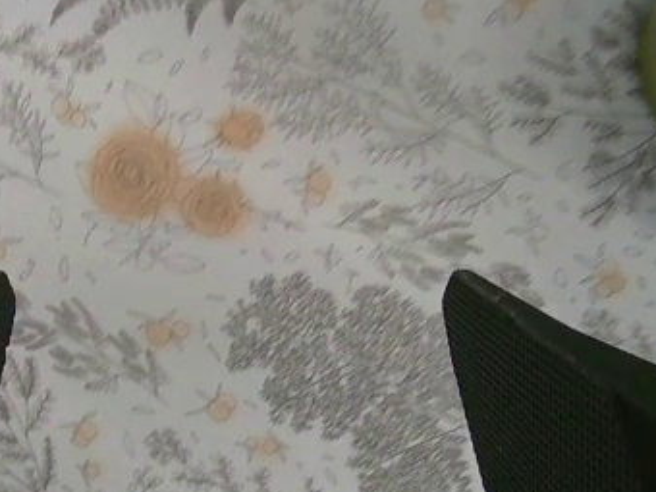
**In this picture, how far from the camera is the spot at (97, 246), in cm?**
36 cm

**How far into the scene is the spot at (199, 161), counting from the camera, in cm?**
36 cm

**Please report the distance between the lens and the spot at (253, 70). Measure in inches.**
14 in

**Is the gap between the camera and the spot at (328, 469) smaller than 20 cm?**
no

